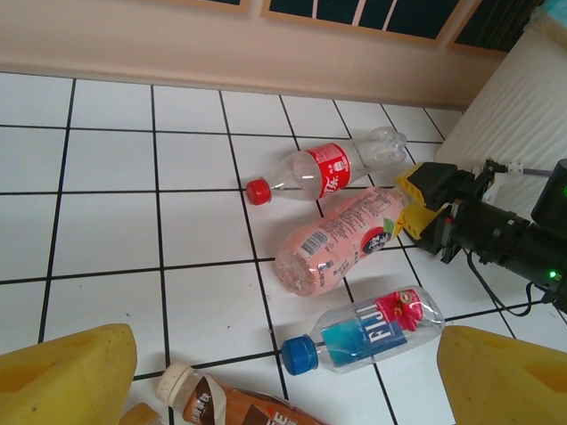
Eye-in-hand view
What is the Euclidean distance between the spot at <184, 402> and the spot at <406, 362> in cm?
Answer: 22.9
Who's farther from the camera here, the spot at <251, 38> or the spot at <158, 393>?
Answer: spot at <251, 38>
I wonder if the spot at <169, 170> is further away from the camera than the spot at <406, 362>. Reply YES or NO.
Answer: YES
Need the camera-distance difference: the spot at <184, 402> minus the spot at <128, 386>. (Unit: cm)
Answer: 17.6
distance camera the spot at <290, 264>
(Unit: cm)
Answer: 35.8
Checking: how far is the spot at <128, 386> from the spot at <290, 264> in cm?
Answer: 27.1
